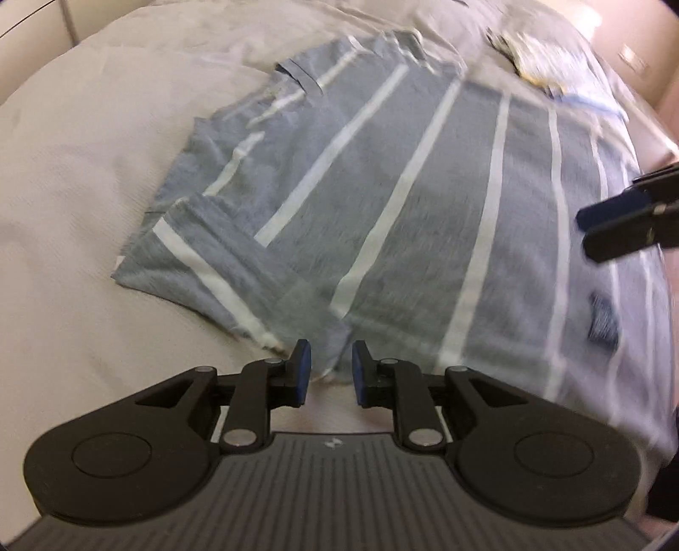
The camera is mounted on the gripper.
### Estimate the distance from the camera to the striped shirt near (382,203). Measure in centimetres. Answer in a sentence.
I'd estimate 23.4 cm.

### Can you tell how far the bed near (76,178) is from the camera in centimetres? Answer in a sentence.
The bed near (76,178) sits about 23.2 cm away.

### depth of point (475,496)
Measure in centimetres. Tell me briefly.
Maybe 4.3 cm.

### i need the depth for point (551,52)
Measure in centimetres. Answer in a sentence.
Its depth is about 48.2 cm.

### If I'm looking through this camera, how far away is point (339,409) in centimetres? Answer in a sentence.
The camera is 16.8 cm from point (339,409).

